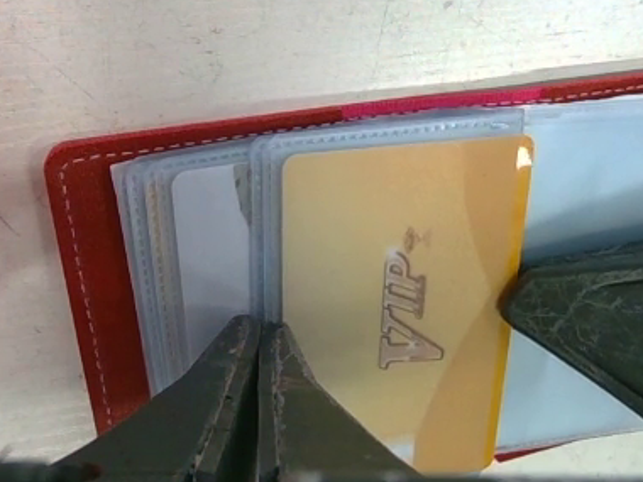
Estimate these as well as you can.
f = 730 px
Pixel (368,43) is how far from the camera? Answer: 0.145 m
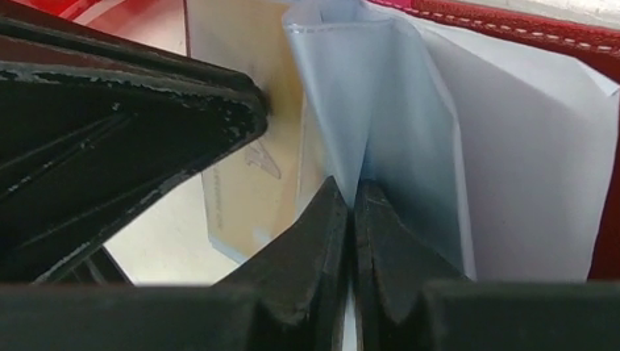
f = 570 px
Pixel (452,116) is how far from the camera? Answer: 0.115 m
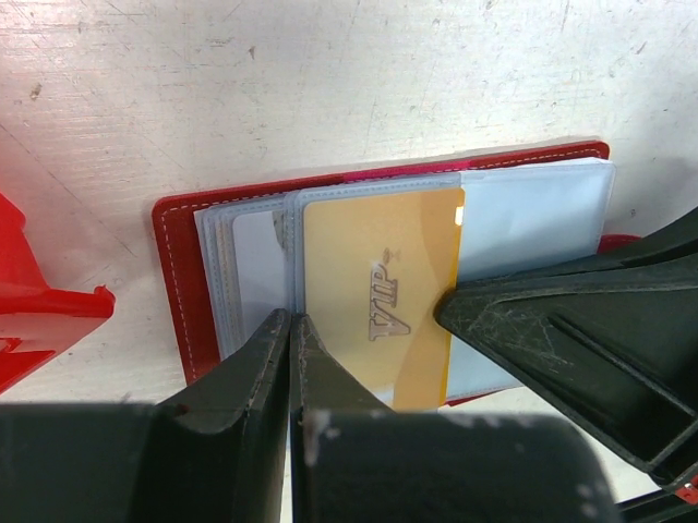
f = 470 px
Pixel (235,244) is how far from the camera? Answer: 0.139 m
